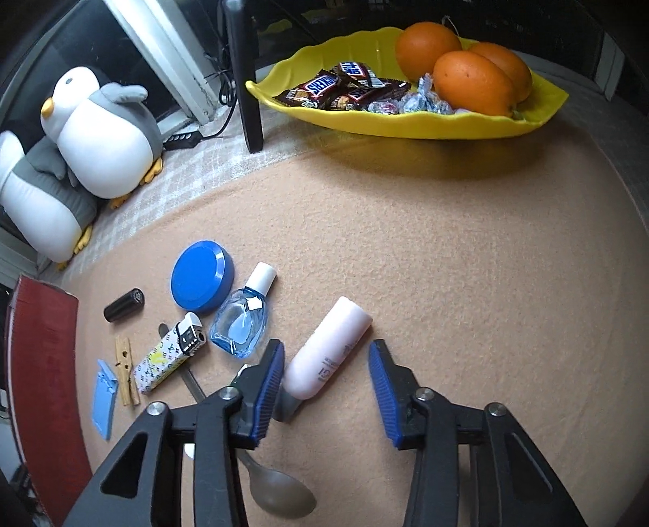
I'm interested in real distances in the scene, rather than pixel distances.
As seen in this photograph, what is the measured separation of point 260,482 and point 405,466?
84mm

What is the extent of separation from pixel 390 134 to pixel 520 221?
10.7 centimetres

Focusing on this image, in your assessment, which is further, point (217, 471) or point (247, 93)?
point (247, 93)

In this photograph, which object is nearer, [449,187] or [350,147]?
[449,187]

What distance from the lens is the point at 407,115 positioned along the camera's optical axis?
0.359 feet

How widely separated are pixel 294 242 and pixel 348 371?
0.085 metres

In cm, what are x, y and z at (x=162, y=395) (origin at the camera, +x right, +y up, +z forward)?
(-12.1, -8.4, 14.3)

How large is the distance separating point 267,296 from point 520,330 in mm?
154

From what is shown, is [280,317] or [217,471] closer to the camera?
[217,471]

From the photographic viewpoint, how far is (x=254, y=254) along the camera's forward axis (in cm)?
16.2

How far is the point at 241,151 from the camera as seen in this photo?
20.6 centimetres

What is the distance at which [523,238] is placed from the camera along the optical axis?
0.126m

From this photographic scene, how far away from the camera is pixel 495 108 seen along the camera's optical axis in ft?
0.396

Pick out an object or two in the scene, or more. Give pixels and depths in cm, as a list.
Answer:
- patterned lighter (170, 352): 13.6 cm
- pink tube (328, 348): 11.4 cm
- round blue lid (203, 279): 14.9 cm
- black cylinder (123, 305): 16.2 cm
- wooden clothespin (127, 370): 14.8 cm
- tan cloth (446, 264): 13.3 cm

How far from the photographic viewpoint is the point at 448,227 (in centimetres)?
14.0

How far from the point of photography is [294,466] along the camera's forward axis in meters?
0.113

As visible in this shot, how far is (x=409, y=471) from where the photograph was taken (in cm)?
10.0

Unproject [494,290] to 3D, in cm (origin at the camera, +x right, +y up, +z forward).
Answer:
(9.8, -0.5, 12.1)
